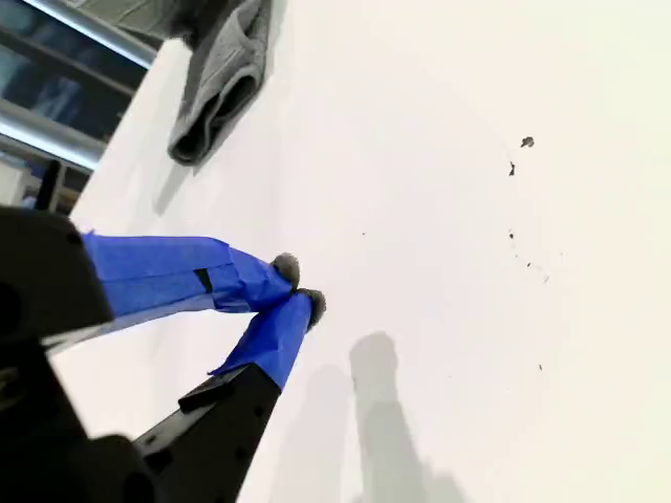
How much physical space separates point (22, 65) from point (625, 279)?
11.494ft

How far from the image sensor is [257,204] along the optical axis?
24.6cm

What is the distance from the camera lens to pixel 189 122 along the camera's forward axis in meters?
0.329

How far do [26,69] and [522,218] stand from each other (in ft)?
11.386

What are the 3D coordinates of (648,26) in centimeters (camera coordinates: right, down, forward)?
(7.9, -5.7, 12.0)

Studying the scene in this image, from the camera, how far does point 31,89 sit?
112.81 inches

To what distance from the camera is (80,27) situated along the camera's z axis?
2.910m

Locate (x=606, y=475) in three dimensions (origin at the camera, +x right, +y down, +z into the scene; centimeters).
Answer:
(5.4, 4.5, 9.5)

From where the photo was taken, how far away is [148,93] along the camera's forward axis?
0.539 m

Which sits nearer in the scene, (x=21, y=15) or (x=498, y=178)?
(x=498, y=178)

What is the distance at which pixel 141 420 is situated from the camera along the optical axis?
0.833 feet

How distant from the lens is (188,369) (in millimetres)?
234

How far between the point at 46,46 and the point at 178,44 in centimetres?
300.7

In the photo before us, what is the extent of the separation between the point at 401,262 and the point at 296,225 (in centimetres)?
6.9

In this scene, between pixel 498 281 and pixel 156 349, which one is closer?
pixel 498 281

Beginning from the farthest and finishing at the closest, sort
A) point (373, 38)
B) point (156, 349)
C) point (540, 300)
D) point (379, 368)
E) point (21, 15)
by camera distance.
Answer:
point (21, 15)
point (156, 349)
point (373, 38)
point (379, 368)
point (540, 300)

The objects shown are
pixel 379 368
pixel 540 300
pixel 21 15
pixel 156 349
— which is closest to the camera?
pixel 540 300

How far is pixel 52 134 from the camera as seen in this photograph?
102.38 inches

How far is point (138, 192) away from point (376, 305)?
1.122 ft

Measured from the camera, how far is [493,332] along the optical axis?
4.87 inches

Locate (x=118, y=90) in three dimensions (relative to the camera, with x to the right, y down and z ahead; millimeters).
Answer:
(-1455, -1057, 3145)

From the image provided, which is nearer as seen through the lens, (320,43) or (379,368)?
(379,368)

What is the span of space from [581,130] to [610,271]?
0.132ft
